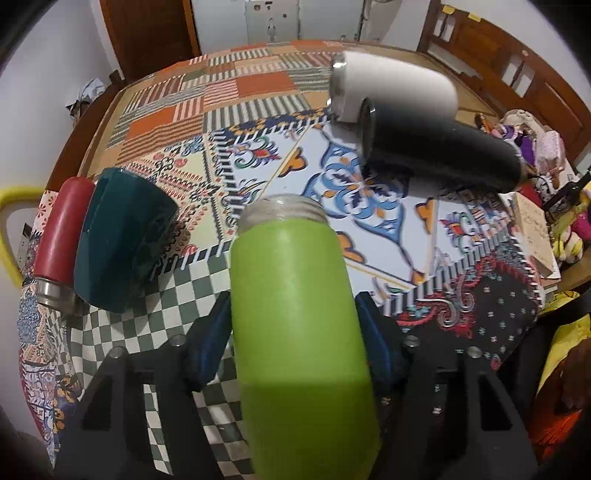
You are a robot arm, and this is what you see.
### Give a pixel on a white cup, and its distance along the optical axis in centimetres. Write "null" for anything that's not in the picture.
column 392, row 89, 16.2 cm

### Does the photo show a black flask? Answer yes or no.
yes

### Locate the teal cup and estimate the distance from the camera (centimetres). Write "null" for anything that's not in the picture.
column 122, row 240, 10.7 cm

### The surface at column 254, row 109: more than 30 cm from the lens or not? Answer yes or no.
yes

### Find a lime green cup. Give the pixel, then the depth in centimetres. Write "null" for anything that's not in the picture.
column 296, row 314, 8.4 cm

